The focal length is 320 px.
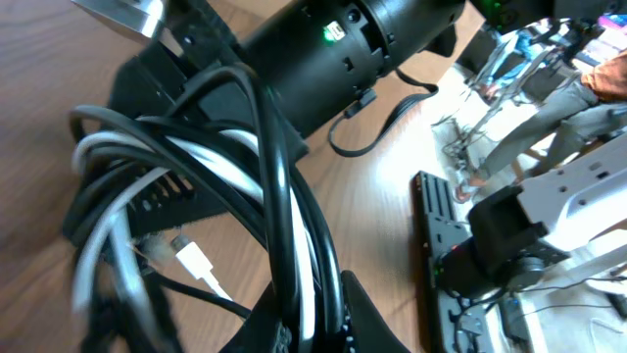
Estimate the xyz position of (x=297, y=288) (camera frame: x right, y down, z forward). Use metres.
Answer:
(-0.004, 0.026, 0.073)

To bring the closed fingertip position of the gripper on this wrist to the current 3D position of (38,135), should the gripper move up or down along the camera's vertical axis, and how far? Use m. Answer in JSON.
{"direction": "up", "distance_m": 0.080}

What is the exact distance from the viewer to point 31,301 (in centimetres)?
26.1

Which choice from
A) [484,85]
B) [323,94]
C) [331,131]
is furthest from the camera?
[484,85]

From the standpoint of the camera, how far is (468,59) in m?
3.564

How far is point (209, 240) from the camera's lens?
353mm

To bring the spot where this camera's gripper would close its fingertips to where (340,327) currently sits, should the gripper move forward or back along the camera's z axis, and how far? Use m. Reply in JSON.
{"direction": "back", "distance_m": 0.018}

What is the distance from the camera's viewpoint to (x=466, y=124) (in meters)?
2.887

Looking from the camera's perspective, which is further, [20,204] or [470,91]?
[470,91]

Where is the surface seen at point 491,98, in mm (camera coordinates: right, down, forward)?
(1829, -816, 3294)

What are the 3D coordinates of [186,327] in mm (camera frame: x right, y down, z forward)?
(-119, 138, 291)

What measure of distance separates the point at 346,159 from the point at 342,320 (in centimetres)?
46.5

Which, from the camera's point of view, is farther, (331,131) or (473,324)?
(331,131)

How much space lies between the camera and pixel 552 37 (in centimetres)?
189.5

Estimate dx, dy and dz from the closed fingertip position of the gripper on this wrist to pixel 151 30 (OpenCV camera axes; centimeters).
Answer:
(-7.2, -9.8, 4.5)

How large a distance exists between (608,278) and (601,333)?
1.615ft

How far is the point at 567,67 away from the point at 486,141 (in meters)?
1.044

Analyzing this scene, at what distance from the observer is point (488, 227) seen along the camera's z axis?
33.4 centimetres

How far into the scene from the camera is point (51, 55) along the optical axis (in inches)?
17.28

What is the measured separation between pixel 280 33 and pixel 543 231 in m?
0.295

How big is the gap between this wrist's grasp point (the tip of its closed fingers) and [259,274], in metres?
0.273

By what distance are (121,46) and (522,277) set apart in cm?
63.4

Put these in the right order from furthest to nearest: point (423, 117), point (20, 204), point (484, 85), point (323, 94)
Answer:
point (484, 85) > point (423, 117) > point (20, 204) > point (323, 94)

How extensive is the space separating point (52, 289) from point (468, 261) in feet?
1.370

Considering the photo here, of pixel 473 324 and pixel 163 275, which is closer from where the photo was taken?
pixel 163 275

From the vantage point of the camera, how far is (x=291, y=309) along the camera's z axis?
73 mm

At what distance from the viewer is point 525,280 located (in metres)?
0.327
